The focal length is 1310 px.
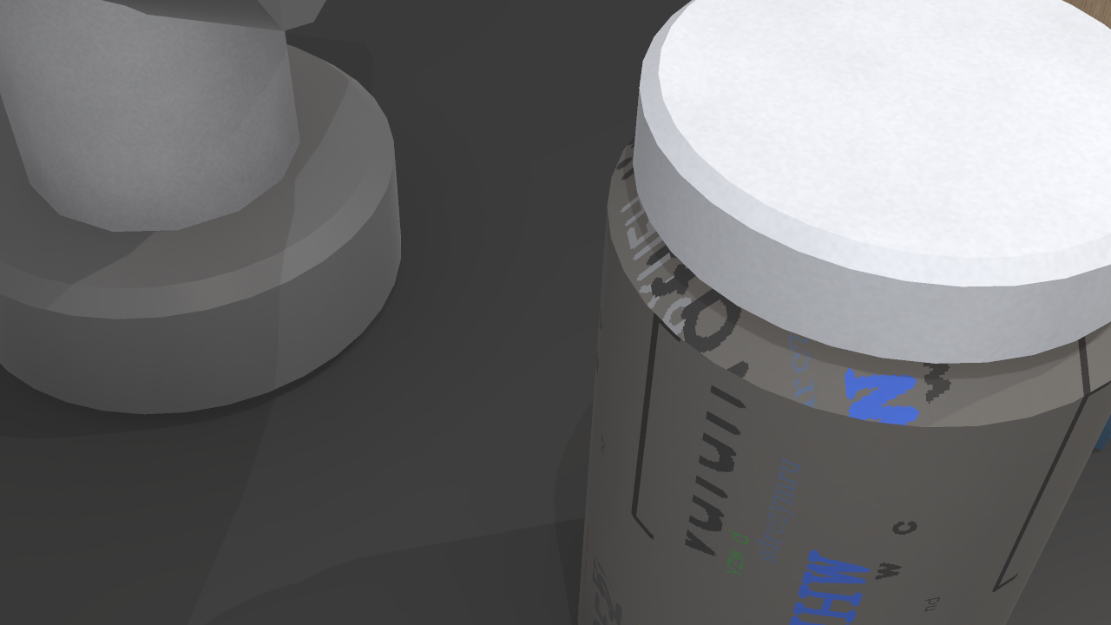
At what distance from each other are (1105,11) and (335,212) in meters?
1.872

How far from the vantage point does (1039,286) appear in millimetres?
129

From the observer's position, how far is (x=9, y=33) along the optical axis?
0.743ft

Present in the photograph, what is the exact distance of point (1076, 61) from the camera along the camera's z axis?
0.500 ft

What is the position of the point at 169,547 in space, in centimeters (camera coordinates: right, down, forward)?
(-7.2, 4.4, 24.4)

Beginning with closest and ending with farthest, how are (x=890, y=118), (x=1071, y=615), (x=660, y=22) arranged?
1. (x=890, y=118)
2. (x=1071, y=615)
3. (x=660, y=22)

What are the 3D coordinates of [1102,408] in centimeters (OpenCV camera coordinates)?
(6.3, 1.1, 15.0)

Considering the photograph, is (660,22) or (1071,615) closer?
(1071,615)

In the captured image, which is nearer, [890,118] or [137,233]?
[890,118]

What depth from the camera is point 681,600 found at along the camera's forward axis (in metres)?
0.176

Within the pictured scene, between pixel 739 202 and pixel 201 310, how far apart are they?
140 millimetres

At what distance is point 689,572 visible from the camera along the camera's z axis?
0.171m

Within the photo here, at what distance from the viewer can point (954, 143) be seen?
0.461 feet

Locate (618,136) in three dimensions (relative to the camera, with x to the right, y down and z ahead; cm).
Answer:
(1.6, -4.5, 33.7)

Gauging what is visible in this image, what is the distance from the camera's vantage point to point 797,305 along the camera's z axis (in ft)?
0.444

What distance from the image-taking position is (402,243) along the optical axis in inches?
12.03

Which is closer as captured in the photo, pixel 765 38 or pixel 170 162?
pixel 765 38

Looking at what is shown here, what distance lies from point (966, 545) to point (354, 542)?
0.126 metres

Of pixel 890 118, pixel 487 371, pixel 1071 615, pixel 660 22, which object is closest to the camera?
pixel 890 118

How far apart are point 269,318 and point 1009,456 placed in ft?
0.502

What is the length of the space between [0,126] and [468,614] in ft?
0.473

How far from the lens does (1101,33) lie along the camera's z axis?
0.157 meters

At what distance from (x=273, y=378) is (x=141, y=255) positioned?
36 millimetres
